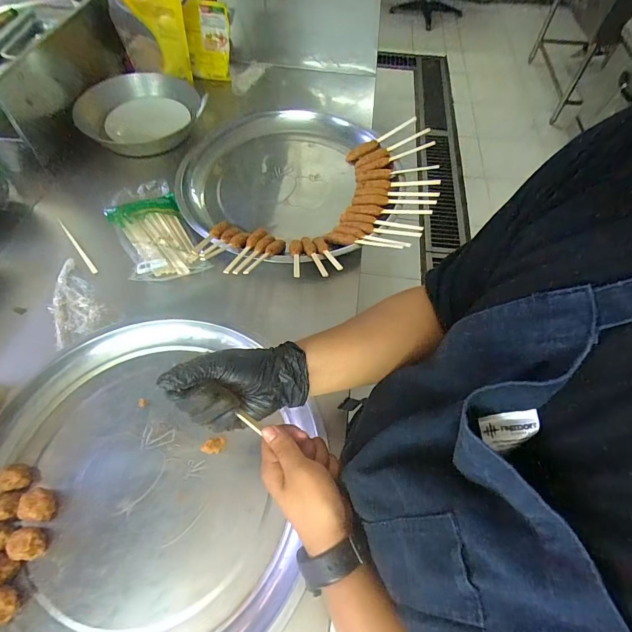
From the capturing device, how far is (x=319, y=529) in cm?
30.6

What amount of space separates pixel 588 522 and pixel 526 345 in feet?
0.30

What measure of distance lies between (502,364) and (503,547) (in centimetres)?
10.1

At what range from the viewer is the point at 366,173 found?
82.3cm

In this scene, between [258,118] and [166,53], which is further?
[166,53]

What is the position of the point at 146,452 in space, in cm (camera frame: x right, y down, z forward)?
(-24.3, 19.6, 51.8)

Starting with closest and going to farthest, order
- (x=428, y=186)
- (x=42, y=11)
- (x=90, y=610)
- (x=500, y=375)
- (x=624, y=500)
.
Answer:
(x=624, y=500) < (x=500, y=375) < (x=90, y=610) < (x=428, y=186) < (x=42, y=11)

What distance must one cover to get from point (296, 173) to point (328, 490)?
0.71 meters

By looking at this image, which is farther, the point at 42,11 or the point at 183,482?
the point at 42,11

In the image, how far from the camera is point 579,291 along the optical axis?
0.20 metres

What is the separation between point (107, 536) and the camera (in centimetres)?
46.7

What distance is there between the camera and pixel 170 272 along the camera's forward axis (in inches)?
27.20

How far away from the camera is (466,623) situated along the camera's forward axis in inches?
7.76

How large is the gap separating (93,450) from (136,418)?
0.07 metres

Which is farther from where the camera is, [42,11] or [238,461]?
[42,11]

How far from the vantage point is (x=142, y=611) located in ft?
1.40

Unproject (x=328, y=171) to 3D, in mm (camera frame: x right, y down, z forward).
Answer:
(29, -340, 848)

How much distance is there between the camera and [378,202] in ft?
2.46

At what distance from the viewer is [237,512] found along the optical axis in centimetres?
48.2

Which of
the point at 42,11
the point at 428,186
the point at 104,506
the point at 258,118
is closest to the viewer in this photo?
the point at 104,506

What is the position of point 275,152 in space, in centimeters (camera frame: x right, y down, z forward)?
(-10.5, -43.0, 94.8)

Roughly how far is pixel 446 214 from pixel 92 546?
77.6 centimetres

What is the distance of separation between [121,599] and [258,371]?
1.136 feet
